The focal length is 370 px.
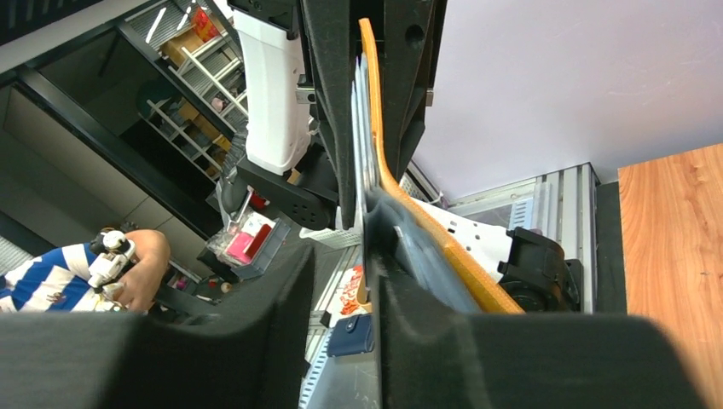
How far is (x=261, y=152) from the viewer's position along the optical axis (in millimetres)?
396

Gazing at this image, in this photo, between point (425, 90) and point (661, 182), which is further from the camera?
point (661, 182)

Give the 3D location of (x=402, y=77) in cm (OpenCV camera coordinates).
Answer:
(1.9, -5.3, 15.5)

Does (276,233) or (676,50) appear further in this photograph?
(276,233)

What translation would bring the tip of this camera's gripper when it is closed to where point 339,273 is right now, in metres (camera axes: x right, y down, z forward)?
(-0.039, 0.155, 0.757)

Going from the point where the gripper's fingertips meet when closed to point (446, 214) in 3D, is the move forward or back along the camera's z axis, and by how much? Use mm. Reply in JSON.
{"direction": "forward", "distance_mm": 271}

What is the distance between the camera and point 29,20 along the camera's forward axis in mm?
3129

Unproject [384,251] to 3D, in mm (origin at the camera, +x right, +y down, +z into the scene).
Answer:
(9, 16, 122)

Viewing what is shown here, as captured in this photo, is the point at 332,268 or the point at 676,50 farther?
the point at 332,268

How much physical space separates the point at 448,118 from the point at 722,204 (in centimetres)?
39.6

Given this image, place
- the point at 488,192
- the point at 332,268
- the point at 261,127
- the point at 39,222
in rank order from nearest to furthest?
1. the point at 261,127
2. the point at 488,192
3. the point at 332,268
4. the point at 39,222

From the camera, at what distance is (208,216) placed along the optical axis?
4.229m

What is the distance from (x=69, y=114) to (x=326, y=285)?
3.861 m

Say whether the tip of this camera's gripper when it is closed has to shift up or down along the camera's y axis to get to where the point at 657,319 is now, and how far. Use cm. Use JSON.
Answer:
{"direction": "down", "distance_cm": 10.9}

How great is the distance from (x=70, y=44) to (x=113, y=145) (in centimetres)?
96.7

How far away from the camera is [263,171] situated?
414 millimetres

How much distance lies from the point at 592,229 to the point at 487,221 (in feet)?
0.608

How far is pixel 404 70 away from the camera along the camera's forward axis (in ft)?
0.508

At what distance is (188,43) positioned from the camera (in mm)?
3885

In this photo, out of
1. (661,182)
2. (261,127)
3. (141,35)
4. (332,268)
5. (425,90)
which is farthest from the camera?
(141,35)

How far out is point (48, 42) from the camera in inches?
127.46

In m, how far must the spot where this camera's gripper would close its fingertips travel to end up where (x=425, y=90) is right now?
0.100

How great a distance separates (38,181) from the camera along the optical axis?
11.582ft

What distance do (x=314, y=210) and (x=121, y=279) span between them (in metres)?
0.591

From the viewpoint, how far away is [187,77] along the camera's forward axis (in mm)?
3967

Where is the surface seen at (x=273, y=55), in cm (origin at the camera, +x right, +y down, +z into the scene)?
(-6.9, -12.0, 29.9)

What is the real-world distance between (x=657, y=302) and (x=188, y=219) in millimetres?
4201
